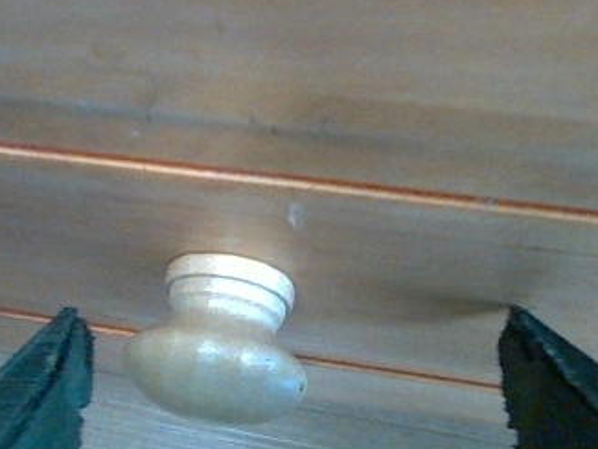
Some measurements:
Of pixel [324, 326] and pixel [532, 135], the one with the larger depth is pixel [324, 326].
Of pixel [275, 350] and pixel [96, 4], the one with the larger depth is pixel [275, 350].
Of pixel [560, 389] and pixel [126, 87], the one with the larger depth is pixel [560, 389].
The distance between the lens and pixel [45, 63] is 0.07 m.
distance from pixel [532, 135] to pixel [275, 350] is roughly 0.05 m
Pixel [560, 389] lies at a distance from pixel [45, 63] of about 0.07 m.
